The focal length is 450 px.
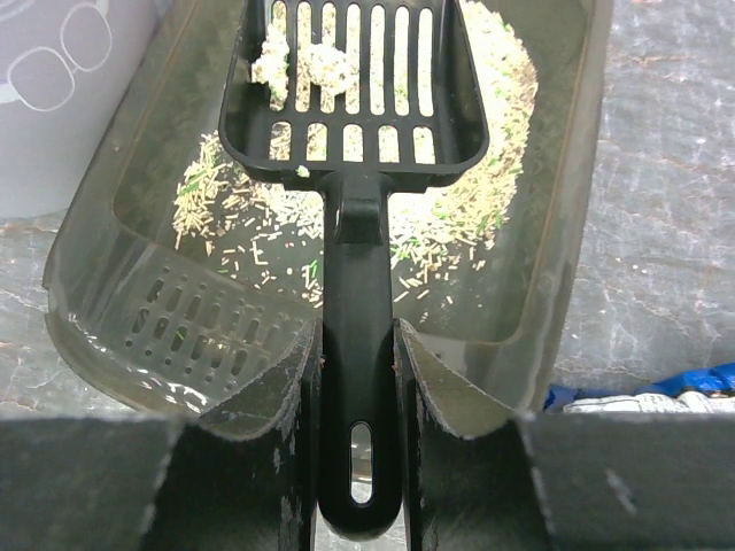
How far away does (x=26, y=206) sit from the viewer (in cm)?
27.1

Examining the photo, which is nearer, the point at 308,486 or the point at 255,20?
the point at 308,486

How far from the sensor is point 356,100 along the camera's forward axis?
0.669 ft

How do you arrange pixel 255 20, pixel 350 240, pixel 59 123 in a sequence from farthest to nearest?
1. pixel 59 123
2. pixel 255 20
3. pixel 350 240

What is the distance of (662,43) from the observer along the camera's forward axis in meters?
0.382

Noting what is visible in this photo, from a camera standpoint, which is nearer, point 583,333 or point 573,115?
point 573,115

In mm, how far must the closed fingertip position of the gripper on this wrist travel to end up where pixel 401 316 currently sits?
144

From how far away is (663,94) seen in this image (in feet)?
1.205

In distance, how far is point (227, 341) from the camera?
0.211 metres

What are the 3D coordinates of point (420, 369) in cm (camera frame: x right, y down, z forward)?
(1.3, 2.1, 10.3)

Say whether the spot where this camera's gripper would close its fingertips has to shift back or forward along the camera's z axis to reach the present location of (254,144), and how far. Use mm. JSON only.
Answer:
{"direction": "forward", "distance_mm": 38}

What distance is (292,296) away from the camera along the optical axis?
28.7 cm

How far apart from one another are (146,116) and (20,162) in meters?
0.073

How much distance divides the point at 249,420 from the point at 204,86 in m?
0.305

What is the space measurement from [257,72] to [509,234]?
0.198 meters

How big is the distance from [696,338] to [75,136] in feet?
1.359

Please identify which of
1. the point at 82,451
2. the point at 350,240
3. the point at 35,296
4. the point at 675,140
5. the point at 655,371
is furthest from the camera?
the point at 675,140

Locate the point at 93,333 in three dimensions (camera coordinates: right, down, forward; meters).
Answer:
(-0.121, 0.026, 0.198)

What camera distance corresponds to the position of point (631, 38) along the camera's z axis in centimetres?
38.0

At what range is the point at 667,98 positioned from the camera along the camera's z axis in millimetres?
367

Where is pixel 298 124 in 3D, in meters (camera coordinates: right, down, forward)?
(-0.030, -0.066, 0.196)

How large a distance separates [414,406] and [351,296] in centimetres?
5.6

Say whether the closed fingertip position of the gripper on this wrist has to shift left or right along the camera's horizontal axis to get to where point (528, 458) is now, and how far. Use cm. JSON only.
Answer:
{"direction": "right", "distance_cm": 1.6}

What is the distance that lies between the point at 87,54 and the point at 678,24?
18.03 inches

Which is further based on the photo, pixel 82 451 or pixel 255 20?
pixel 255 20

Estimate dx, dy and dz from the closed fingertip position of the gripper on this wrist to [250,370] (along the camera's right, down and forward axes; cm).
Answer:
(-5.1, 2.5, 5.8)

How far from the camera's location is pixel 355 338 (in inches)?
5.26
